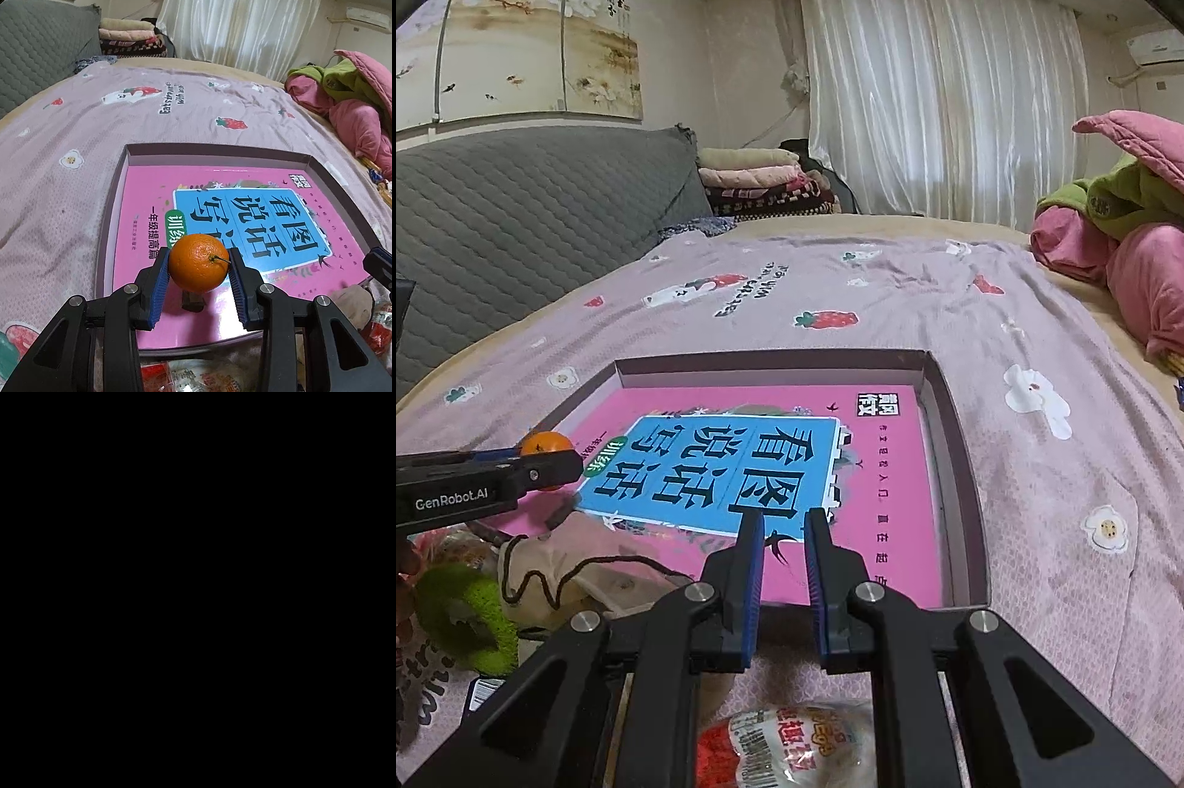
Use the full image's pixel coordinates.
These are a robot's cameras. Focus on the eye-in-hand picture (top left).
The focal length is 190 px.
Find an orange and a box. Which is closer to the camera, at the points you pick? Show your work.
Orange: pixel (198, 263), depth ≈ 9.9 cm
Box: pixel (220, 151), depth ≈ 25.6 cm
Compare the depths: 9.9 < 25.6
Closer to the camera: orange
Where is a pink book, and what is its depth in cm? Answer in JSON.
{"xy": [266, 208], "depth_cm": 21.3}
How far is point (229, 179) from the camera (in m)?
0.242
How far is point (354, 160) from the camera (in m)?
0.442
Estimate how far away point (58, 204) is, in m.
0.164
